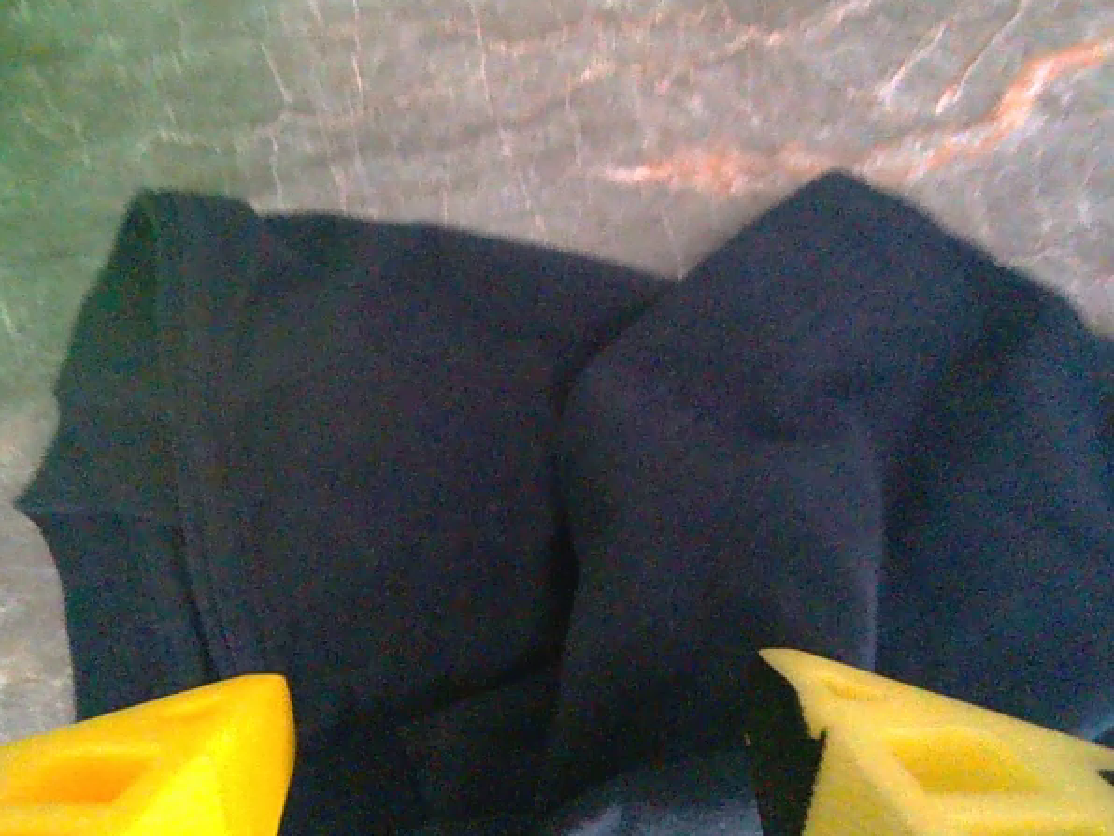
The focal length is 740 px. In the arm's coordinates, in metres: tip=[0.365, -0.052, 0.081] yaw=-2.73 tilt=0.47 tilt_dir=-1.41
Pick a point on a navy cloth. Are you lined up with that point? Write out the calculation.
Navy cloth: at (492, 490)
Spot straight below the gripper: (485, 593)
Offset right in the picture ≈ 0.002 m
Offset up in the picture ≈ 0.020 m
Picture right, in the arm's axes = (cos(yaw), sin(yaw)) = (cos(-2.73), sin(-2.73)) = (-0.916, -0.400)
Picture up, in the arm's axes = (-sin(yaw), cos(yaw)) = (0.400, -0.916)
Move = offset right × picture right + offset up × picture up = 0.002 × (-0.916, -0.400) + 0.020 × (0.400, -0.916) = (0.006, -0.019) m
Goal = tip + move = (0.365, -0.052) + (0.006, -0.019) = (0.371, -0.071) m
Length of the move = √(0.006² + (-0.019)²) = 0.01992 m
Lined up (within 0.02 m)? 0.01992 < 0.02, so yes
